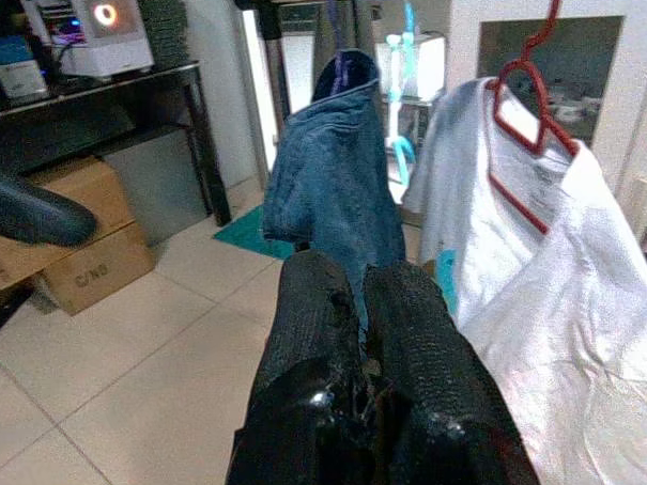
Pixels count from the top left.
Estimate the camera's range to the spot at <489, 308>.
0.368 m.

For the log: distance between the spot at <489, 308> and the spot at <589, 186>?
0.132 m.

Compute the depth of the spot at <354, 59> in camera coordinates.
0.440 m.

In this picture, how far from the camera is the spot at <347, 126>?
0.391 m.

